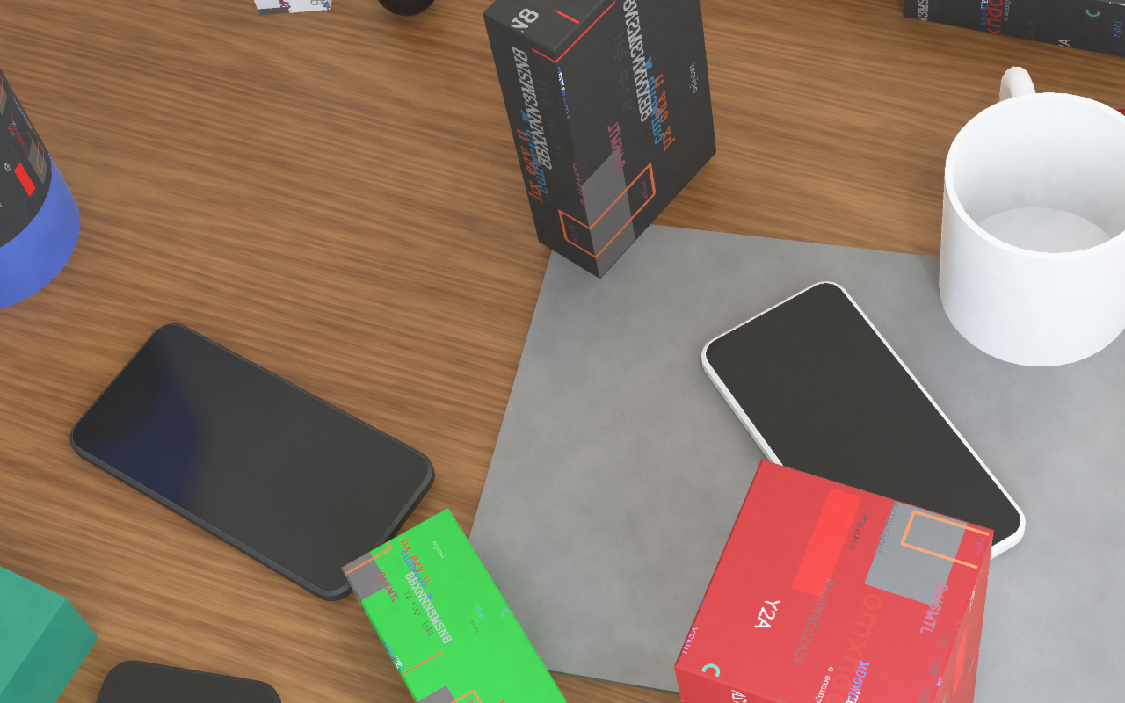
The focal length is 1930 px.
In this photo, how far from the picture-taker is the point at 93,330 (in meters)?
0.91

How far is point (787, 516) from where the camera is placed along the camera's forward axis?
1.902 ft

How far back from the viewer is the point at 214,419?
0.87m

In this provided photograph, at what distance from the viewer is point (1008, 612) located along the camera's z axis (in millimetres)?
773

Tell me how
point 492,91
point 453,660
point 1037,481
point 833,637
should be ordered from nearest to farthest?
point 833,637 < point 453,660 < point 1037,481 < point 492,91

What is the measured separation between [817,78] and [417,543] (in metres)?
0.32

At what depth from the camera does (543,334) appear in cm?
87.4

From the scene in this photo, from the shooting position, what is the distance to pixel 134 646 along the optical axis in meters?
0.82

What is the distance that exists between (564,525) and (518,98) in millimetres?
181

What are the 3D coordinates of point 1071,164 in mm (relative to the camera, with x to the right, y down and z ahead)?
(221, -81, 839)

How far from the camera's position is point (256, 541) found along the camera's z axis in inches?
32.67

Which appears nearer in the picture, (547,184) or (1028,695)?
(1028,695)

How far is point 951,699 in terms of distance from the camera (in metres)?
0.59

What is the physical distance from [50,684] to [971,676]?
15.18 inches

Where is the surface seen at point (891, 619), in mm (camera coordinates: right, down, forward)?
(95, 77, 558)

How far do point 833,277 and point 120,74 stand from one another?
15.35 inches

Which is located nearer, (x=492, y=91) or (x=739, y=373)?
(x=739, y=373)
